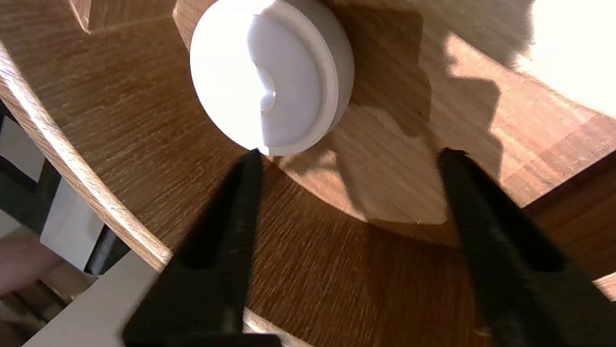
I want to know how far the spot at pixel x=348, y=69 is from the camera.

Around 16.1 centimeters

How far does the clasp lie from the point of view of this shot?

Not found

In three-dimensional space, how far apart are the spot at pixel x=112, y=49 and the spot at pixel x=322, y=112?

Around 12.2 centimeters

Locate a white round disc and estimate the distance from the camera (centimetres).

x=271, y=67, 15.1 centimeters

